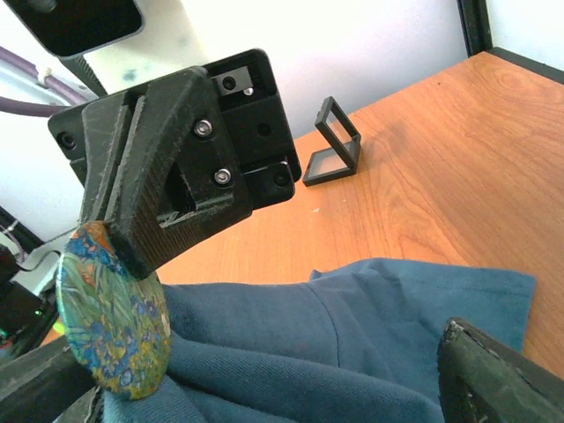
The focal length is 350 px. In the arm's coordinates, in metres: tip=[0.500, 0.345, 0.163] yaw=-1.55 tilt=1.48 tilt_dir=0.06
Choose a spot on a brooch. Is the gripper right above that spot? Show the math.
Brooch: pixel (113, 319)
Going straight down, the gripper lands: below the picture
Error right in the picture ≈ -0.026 m
Error up in the picture ≈ -0.012 m, ignoring height (the point only appears above the landing spot because of the viewpoint)
Picture right, in the arm's axes = (cos(yaw), sin(yaw)) = (cos(-1.55), sin(-1.55)) = (0.021, -1.000)
Picture up, in the arm's axes = (-sin(yaw), cos(yaw)) = (1.000, 0.021)
Move = error right × picture right + error up × picture up = -0.026 × (0.021, -1.000) + (-0.012) × (1.000, 0.021) = (-0.013, 0.026) m
New position = tip + move = (0.500, 0.345) + (-0.013, 0.026) = (0.487, 0.371) m
Length of the move = √((-0.013)² + 0.026²) = 0.029 m
Lined up (within 0.02 m)? 0.029 ≥ 0.02, so no
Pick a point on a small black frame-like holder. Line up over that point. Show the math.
Small black frame-like holder: pixel (333, 145)
Going straight down, the gripper lands: below the picture
Error right in the picture ≈ 0.017 m
Error up in the picture ≈ 0.309 m
Picture right, in the arm's axes = (cos(yaw), sin(yaw)) = (cos(-1.55), sin(-1.55)) = (0.021, -1.000)
Picture up, in the arm's axes = (-sin(yaw), cos(yaw)) = (1.000, 0.021)
Move = error right × picture right + error up × picture up = 0.017 × (0.021, -1.000) + 0.309 × (1.000, 0.021) = (0.309, -0.011) m
New position = tip + move = (0.500, 0.345) + (0.309, -0.011) = (0.809, 0.334) m
Length of the move = √(0.309² + (-0.011)²) = 0.309 m
Already lined up (within 0.02 m)? 0.309 ≥ 0.02, so no
